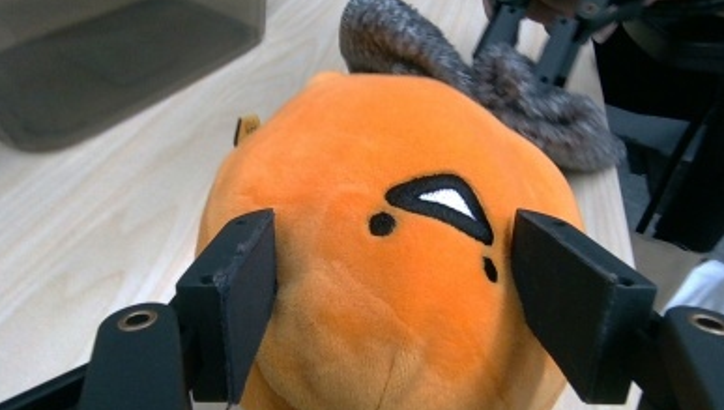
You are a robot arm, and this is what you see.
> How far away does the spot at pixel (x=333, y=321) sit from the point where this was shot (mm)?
89mm
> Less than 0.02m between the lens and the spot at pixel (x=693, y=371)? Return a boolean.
false
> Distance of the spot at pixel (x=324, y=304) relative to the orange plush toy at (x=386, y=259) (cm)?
1.7cm
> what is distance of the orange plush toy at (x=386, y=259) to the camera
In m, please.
0.093m
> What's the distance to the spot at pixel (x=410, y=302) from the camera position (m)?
0.090m
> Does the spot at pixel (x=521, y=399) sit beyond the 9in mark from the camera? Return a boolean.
false
